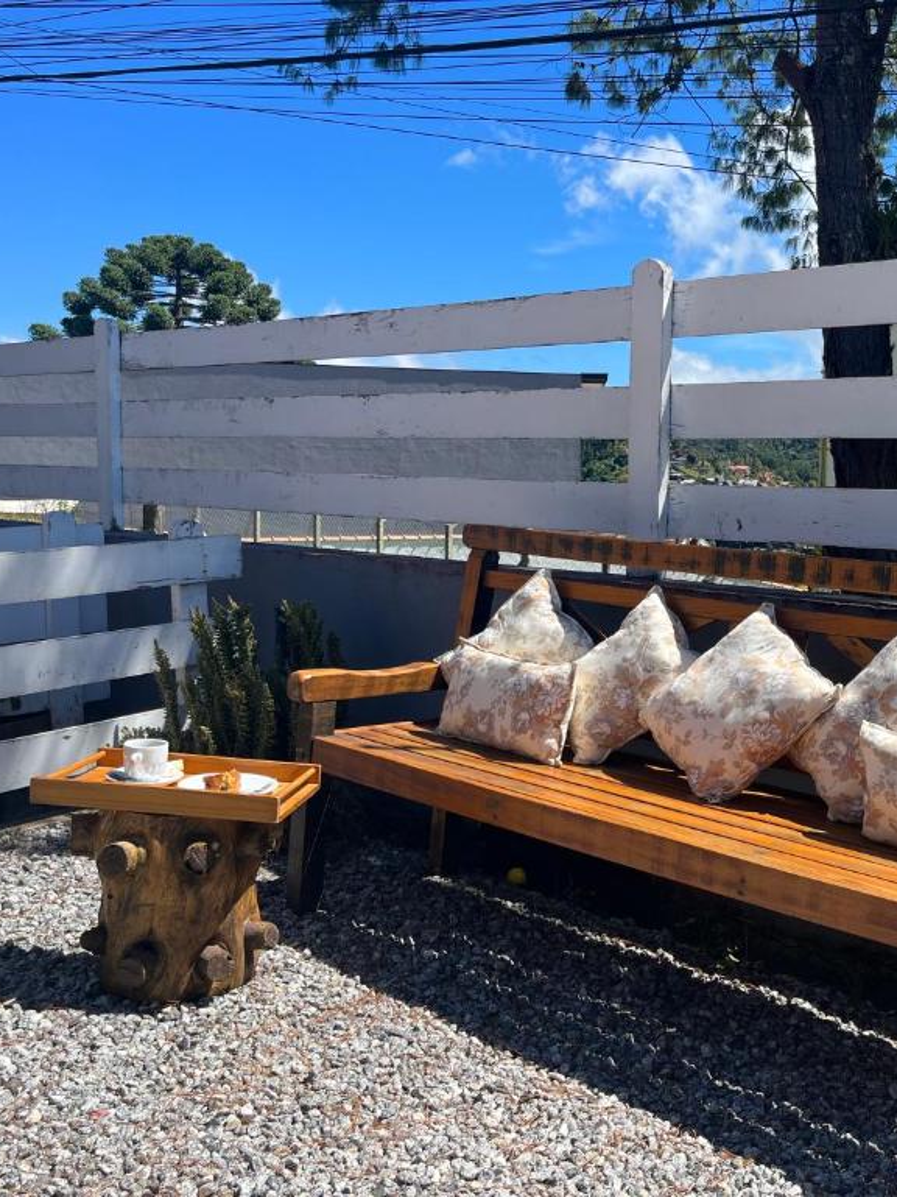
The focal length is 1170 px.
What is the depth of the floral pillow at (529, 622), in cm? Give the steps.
Edges: (468, 645), (546, 569)
Real size ≈ 31.6 cm
Size in the image = √((546 - 468)² + (645 - 569)²) = 109 px
Distance from the camera = focal length × real size / size in the image = 1170 × 31.6 / 109 = 339.2 cm
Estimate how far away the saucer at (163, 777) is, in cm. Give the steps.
Edges: (108, 772), (185, 772)
Real size ≈ 18.0 cm
Size in the image = 185 - 108 = 77 px
Distance from the camera = focal length × real size / size in the image = 1170 × 18.0 / 77 = 273.5 cm
